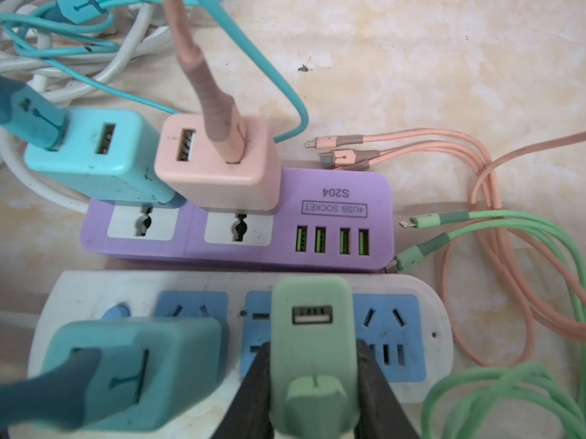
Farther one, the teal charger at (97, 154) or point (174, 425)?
point (174, 425)
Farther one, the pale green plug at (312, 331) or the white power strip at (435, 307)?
the white power strip
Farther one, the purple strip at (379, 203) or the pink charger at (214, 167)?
the purple strip
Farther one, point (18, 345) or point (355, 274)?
point (18, 345)
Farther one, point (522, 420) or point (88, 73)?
point (88, 73)
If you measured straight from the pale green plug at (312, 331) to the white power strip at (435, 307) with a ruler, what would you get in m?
around 0.073 m
